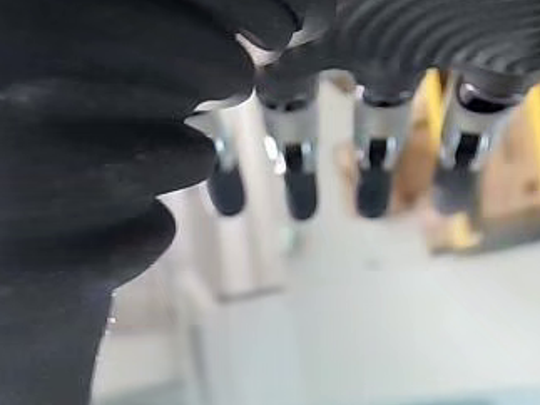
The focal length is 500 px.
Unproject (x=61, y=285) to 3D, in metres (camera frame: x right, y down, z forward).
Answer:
(-0.030, 0.012, 0.073)

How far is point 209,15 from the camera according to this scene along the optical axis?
7.6 centimetres

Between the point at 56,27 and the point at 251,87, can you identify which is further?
the point at 251,87

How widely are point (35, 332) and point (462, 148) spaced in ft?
0.55

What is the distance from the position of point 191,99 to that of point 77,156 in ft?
0.07

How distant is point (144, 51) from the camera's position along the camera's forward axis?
6.9 centimetres

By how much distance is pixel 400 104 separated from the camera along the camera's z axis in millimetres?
197

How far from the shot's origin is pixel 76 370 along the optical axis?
0.09 metres

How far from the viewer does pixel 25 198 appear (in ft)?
0.21

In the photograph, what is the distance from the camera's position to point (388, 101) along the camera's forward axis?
189 millimetres

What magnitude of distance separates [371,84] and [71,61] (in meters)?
0.11

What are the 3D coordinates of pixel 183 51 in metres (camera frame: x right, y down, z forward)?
(-0.012, -0.020, 0.074)

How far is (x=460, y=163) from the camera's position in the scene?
204 mm

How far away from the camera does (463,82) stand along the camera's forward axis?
0.495ft

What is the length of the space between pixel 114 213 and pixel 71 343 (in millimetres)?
26

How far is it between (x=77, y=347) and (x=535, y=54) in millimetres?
125

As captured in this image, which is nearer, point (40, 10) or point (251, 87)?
point (40, 10)

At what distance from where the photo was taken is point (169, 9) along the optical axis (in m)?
0.07

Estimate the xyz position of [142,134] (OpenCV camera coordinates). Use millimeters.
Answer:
(-18, -9, 77)
